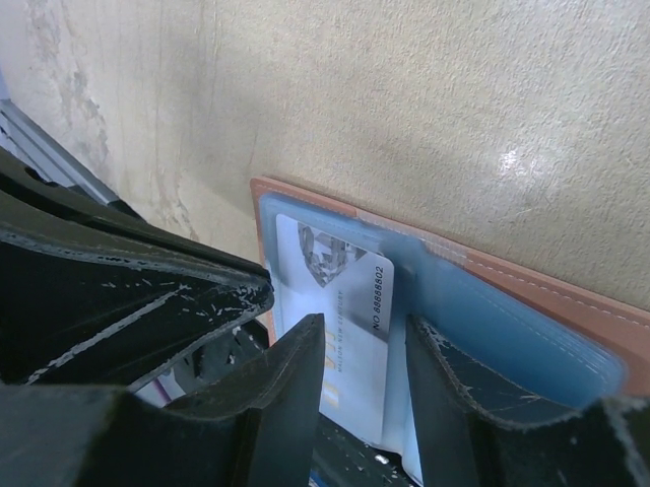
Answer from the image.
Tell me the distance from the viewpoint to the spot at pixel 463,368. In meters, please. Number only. 0.090
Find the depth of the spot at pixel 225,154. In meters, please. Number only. 0.206
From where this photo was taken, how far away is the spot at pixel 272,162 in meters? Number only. 0.181
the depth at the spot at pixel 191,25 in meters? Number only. 0.190
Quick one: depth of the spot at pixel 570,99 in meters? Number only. 0.091
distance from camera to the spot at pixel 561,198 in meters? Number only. 0.099
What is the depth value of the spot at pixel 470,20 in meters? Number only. 0.101
